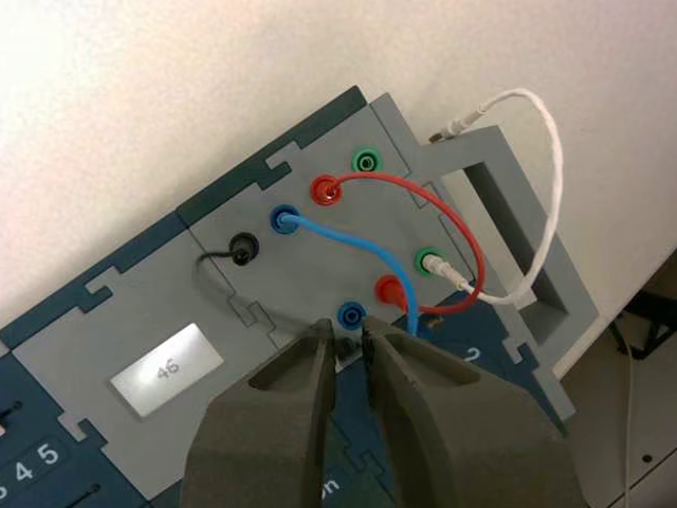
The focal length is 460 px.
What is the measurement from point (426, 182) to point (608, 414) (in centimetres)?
48.1

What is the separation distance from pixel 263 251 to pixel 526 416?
0.15 meters

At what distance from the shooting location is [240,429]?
73mm

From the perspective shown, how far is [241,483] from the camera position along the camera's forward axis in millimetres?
68

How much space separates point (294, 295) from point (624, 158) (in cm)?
26.3

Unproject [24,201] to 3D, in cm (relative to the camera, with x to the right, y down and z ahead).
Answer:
(-19.3, -3.2, 27.1)

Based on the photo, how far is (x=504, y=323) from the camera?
0.24 metres

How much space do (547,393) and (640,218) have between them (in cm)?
17.1

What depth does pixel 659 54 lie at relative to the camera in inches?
12.64

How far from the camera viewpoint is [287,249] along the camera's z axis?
0.21 meters

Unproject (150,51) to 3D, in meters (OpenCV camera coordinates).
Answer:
(-0.113, -0.122, 0.269)

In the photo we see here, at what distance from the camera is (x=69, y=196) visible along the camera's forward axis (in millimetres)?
275

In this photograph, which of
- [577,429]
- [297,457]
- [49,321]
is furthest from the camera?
[577,429]

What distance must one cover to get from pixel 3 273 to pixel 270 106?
19.7 cm

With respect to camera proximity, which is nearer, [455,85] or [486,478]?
[486,478]

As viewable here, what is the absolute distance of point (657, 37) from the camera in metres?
0.32

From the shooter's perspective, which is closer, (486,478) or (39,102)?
(486,478)

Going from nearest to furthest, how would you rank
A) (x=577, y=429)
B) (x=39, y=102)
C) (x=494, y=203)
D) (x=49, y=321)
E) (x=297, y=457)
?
1. (x=297, y=457)
2. (x=49, y=321)
3. (x=494, y=203)
4. (x=39, y=102)
5. (x=577, y=429)

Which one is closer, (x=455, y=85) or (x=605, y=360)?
(x=455, y=85)

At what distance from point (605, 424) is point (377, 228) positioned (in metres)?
0.48

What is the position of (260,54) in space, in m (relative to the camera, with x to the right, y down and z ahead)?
(-0.048, -0.123, 0.280)

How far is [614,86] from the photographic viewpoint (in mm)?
320

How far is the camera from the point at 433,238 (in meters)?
0.23
